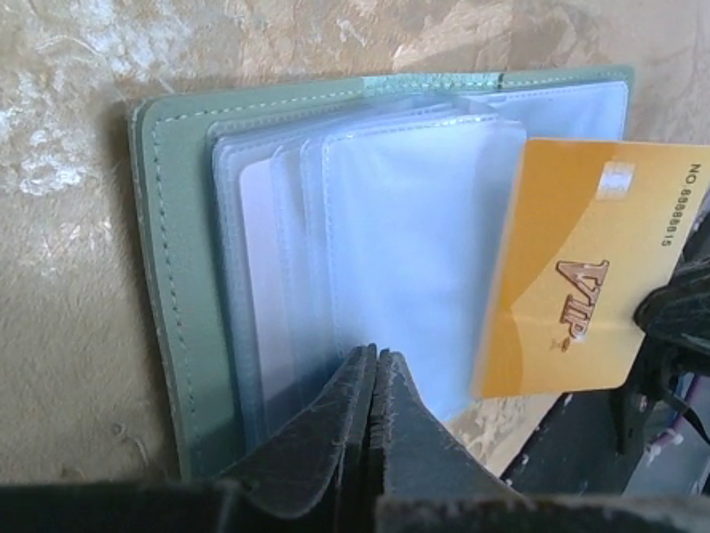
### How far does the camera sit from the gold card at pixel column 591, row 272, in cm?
It's roughly 16.9 cm from the lens.

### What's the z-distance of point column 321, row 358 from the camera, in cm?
Approximately 13.8 cm.

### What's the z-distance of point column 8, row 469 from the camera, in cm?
10.3 cm from the camera.

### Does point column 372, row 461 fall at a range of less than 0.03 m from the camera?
No

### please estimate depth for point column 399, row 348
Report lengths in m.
Approximately 0.157 m.

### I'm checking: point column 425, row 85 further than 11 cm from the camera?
Yes

